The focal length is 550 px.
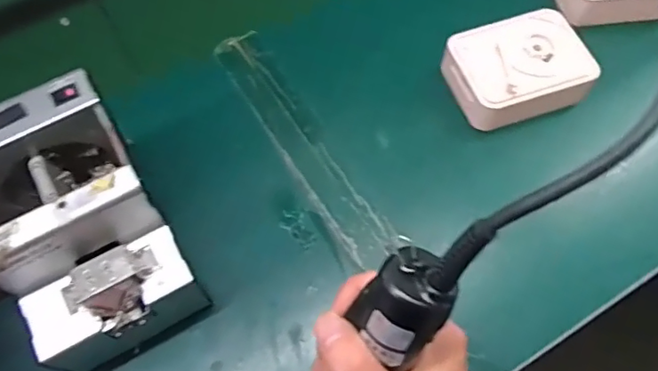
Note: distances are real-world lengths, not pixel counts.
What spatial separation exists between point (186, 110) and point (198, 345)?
0.745 feet

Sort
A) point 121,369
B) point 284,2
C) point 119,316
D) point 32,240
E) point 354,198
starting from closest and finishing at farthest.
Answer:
point 32,240 < point 119,316 < point 121,369 < point 354,198 < point 284,2

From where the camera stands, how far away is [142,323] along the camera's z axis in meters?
0.437

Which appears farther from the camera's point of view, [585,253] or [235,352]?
[585,253]

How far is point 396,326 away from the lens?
0.263 meters

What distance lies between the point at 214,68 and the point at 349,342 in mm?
398

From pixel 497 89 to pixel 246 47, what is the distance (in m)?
0.277

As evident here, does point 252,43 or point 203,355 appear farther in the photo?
point 252,43

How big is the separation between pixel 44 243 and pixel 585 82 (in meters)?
0.507

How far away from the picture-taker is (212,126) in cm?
55.3

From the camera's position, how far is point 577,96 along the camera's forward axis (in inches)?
22.45

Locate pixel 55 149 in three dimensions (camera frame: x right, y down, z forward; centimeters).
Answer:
(-21.8, -2.9, 43.2)

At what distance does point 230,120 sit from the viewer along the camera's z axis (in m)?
0.562

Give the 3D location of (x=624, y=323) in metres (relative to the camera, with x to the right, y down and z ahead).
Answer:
(0.675, 0.315, 1.302)

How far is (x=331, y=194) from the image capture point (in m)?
0.545

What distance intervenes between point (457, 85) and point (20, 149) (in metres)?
0.407

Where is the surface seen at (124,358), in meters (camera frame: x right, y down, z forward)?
(-0.176, 0.148, 0.473)

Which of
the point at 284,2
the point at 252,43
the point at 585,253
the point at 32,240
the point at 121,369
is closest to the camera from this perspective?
the point at 32,240

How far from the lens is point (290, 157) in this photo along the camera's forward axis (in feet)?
1.832

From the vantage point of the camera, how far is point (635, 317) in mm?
1296

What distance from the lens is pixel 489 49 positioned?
0.558 meters

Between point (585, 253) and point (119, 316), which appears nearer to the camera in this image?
point (119, 316)

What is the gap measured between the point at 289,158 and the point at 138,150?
146 millimetres
